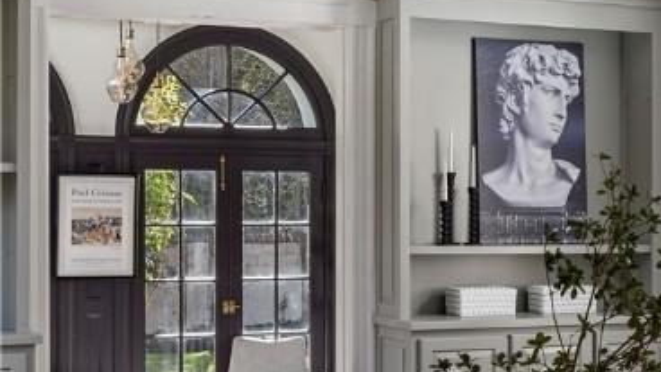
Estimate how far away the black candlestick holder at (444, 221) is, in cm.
644.1
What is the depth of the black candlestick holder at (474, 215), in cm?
650.8
